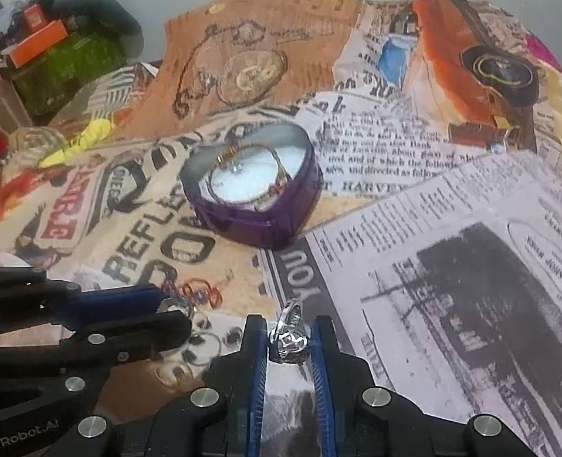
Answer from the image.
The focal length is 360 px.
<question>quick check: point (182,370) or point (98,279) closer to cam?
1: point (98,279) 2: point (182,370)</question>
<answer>2</answer>
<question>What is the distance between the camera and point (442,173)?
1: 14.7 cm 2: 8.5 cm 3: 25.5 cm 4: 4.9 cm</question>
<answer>3</answer>
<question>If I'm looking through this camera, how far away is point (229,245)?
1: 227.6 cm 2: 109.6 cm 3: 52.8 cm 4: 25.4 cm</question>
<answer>4</answer>
